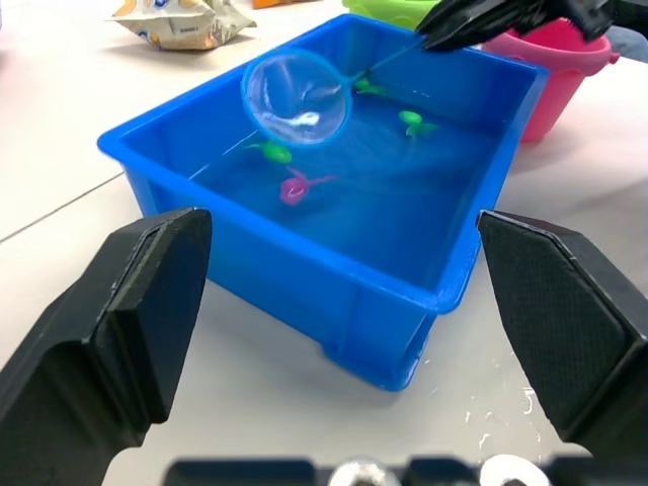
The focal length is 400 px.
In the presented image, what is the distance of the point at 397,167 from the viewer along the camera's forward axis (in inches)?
11.57

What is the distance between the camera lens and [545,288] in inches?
2.80

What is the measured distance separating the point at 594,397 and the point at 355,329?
11.1 cm

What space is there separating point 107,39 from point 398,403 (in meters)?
0.498

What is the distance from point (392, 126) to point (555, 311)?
0.293 m

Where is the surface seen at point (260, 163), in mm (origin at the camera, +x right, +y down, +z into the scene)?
(-42, -56, 274)

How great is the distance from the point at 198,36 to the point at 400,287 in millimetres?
418

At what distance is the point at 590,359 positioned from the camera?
0.198 ft

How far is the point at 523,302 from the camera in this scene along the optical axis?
78mm

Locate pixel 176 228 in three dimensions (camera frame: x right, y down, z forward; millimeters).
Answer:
(-27, -3, 74)

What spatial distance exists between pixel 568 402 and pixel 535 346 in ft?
0.037

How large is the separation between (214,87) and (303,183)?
0.078m

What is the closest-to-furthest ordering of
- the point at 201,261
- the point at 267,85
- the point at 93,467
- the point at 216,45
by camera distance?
the point at 93,467, the point at 201,261, the point at 267,85, the point at 216,45

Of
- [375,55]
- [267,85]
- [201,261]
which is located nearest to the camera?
[201,261]

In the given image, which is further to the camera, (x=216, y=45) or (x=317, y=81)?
(x=216, y=45)

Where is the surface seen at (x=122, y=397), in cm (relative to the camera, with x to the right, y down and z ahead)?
(-3.0, 2.3, 6.0)

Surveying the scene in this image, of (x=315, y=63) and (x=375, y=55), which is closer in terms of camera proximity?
(x=315, y=63)

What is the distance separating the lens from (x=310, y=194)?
10.22 inches

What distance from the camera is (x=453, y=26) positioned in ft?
0.766

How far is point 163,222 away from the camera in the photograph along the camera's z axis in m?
0.076

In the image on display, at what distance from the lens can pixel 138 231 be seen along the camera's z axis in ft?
0.238

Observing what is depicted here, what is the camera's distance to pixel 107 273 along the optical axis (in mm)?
62

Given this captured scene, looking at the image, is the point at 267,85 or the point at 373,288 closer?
the point at 373,288
